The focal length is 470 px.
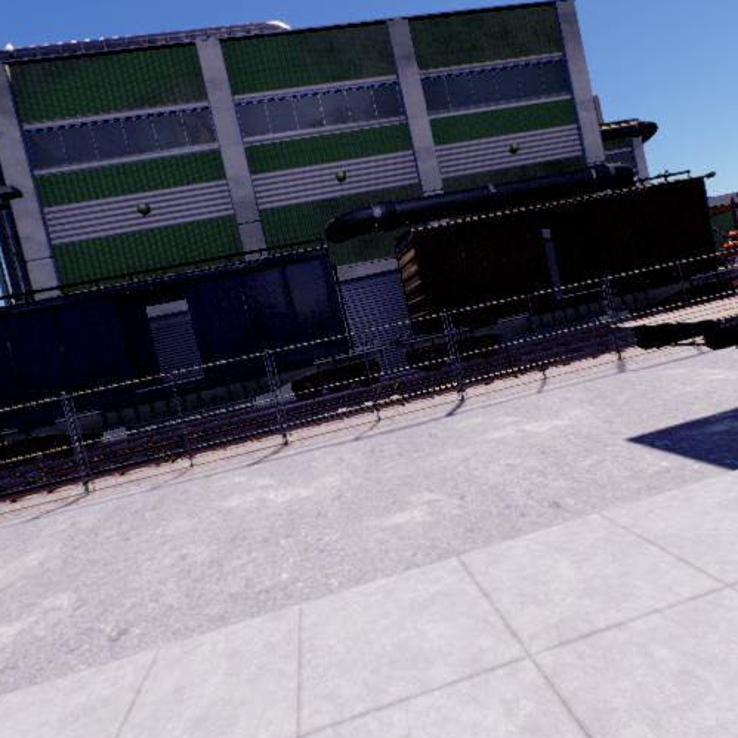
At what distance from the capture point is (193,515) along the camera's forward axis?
7.89m

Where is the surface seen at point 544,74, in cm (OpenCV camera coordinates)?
(816, -1364, 2119)

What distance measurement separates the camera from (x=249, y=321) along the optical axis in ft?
48.4

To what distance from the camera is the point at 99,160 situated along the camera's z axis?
1879 centimetres

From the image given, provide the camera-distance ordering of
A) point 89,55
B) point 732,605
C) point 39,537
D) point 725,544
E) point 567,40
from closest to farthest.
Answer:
point 732,605, point 725,544, point 39,537, point 89,55, point 567,40

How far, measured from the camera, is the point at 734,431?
20.6ft

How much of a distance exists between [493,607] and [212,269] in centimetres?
1346

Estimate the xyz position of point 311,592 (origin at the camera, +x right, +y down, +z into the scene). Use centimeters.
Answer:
(-56, 217, 472)

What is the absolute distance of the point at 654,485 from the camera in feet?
17.1

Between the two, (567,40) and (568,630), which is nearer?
(568,630)

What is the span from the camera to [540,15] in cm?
2092

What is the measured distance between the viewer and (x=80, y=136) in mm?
18782

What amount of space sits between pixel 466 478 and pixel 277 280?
10.1 metres

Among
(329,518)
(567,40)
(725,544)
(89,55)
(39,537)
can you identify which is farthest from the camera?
(567,40)

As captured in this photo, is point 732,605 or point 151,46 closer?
point 732,605

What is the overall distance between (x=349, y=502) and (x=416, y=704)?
15.2ft

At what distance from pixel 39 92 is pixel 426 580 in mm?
23350

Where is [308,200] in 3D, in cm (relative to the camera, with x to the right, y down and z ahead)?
(-255, -717, 1991)

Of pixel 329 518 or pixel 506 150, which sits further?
pixel 506 150

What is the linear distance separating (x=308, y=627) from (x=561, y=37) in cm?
2616

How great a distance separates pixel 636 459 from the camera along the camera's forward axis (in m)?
6.10

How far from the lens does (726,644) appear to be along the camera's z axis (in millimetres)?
2311

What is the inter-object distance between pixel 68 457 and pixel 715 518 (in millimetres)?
16158
